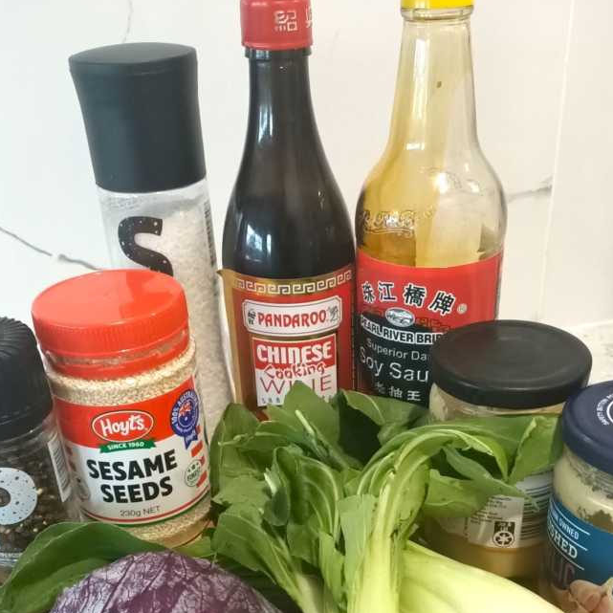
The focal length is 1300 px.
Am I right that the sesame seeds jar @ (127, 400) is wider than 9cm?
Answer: no
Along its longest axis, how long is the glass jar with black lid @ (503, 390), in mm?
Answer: about 109mm
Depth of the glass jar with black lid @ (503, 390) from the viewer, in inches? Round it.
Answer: about 21in
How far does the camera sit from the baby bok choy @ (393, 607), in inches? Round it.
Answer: about 20in
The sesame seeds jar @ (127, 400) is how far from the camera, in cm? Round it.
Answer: about 56cm
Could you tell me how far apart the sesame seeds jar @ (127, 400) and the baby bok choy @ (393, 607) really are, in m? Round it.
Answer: about 0.15m
